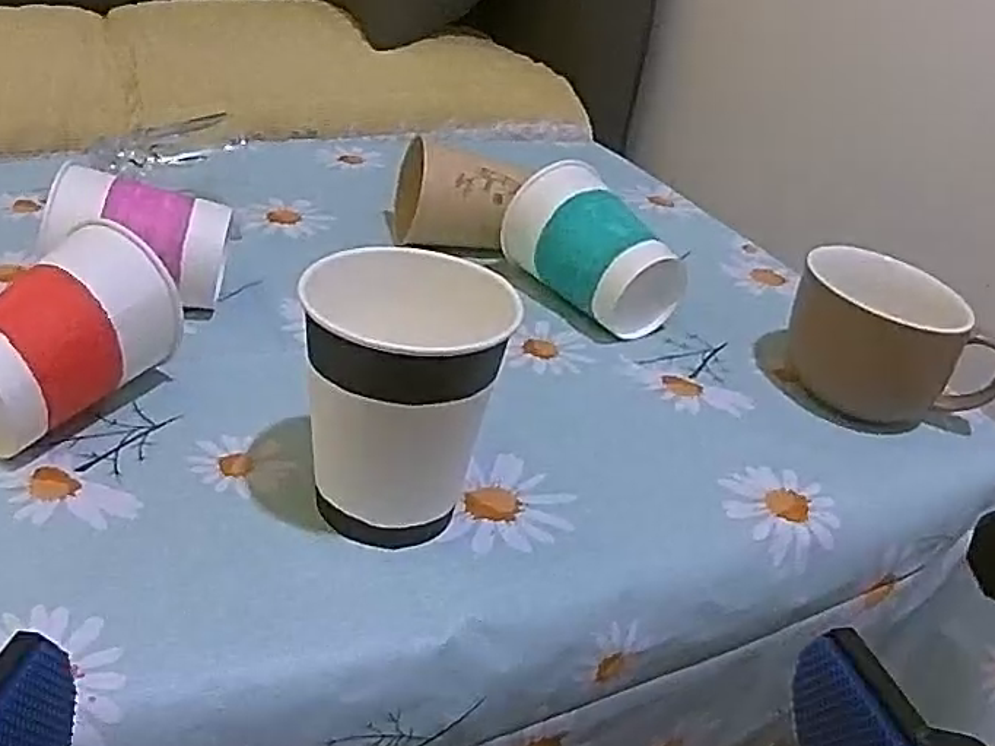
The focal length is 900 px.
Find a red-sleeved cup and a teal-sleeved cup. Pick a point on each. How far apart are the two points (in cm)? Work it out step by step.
Red-sleeved cup: at (64, 359), depth ~ 32.9 cm
Teal-sleeved cup: at (593, 250), depth ~ 47.3 cm
Difference in the image plane ~ 23.6 cm
Depth difference = 47.3 - 32.9 = 14.4 cm
Straight-line distance = sqrt(difference in the image plane**2 + depth difference**2) = sqrt(23.6**2 + 14.4**2) = 27.6 cm
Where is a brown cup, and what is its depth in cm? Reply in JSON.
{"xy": [454, 191], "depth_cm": 52.1}
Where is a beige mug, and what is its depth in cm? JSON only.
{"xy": [881, 337], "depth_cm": 40.9}
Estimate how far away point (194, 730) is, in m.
0.260
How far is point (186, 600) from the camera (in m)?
0.291
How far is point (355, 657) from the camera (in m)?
0.285
